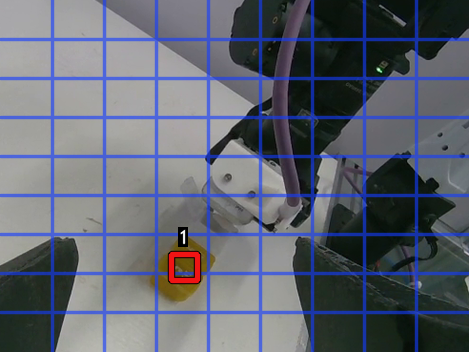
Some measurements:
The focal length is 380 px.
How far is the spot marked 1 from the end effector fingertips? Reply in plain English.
The fingertips are 19.2 centimetres from the spot marked 1.

